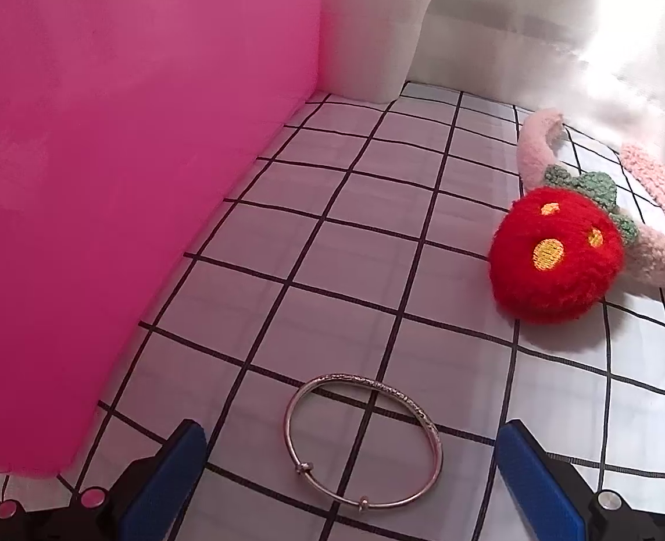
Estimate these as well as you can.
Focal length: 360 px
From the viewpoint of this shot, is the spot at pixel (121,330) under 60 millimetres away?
nope

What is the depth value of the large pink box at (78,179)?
Roughly 82 millimetres from the viewpoint.

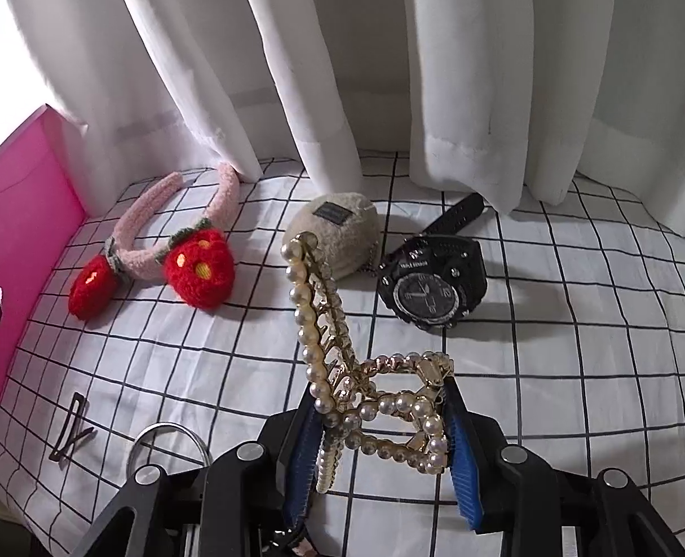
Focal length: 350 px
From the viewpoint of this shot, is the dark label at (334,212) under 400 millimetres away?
yep

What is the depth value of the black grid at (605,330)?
Roughly 193 millimetres from the viewpoint.

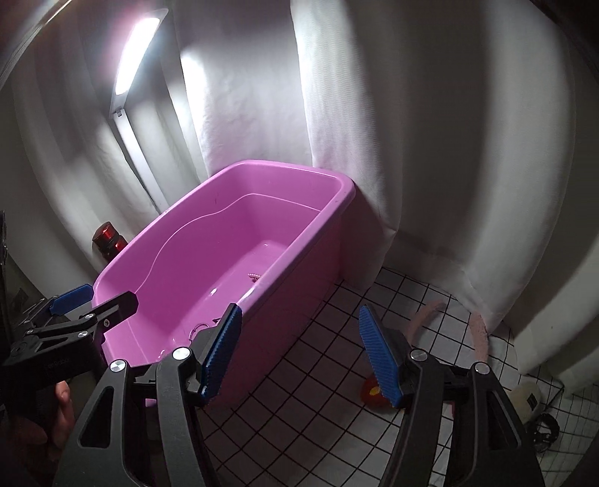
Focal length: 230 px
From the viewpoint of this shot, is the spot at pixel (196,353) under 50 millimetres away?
nope

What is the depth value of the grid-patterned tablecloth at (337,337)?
Roughly 337 millimetres from the viewpoint.

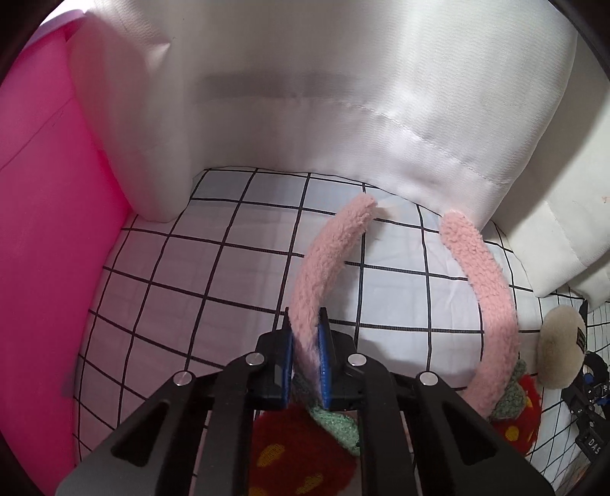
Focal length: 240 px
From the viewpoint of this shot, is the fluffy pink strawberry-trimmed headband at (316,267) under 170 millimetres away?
yep

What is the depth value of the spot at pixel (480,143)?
Roughly 87 millimetres from the viewpoint.

